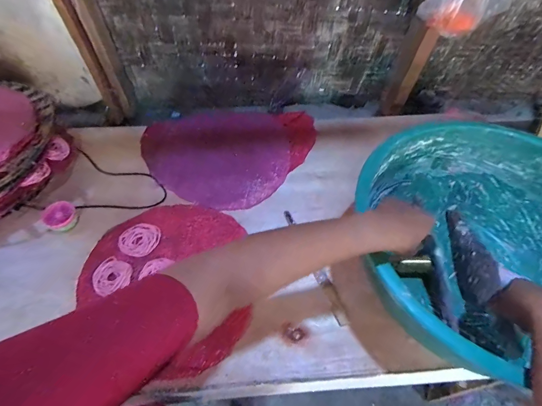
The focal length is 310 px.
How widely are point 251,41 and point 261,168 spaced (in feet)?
1.311

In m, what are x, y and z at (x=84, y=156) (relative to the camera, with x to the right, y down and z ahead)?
(-0.472, -0.119, 0.778)

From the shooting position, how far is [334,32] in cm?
88.7

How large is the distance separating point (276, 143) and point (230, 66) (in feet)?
1.035

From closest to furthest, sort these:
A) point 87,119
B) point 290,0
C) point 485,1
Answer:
point 485,1 < point 290,0 < point 87,119

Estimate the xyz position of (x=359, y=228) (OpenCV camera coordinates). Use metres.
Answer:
(0.114, 0.033, 0.399)

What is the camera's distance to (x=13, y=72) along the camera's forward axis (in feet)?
2.973

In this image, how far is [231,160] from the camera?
2.565 ft

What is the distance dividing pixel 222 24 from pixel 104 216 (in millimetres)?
595

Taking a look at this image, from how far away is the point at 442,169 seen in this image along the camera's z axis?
66.8cm

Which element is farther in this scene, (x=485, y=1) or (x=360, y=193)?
(x=485, y=1)

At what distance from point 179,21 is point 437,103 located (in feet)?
2.887

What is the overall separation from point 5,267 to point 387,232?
2.614ft

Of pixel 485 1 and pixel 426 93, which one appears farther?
pixel 426 93

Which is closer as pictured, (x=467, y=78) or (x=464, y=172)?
(x=464, y=172)

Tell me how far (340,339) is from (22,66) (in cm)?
110.9

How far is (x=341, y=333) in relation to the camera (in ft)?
1.832

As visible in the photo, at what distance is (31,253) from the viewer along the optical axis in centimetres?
68.8

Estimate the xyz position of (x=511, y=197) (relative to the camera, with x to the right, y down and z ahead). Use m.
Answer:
(0.503, -0.011, 0.645)

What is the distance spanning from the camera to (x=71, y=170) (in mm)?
764

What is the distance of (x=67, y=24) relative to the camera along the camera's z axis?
69.8cm

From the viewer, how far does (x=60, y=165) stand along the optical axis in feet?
2.449

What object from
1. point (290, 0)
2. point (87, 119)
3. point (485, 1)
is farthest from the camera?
point (87, 119)
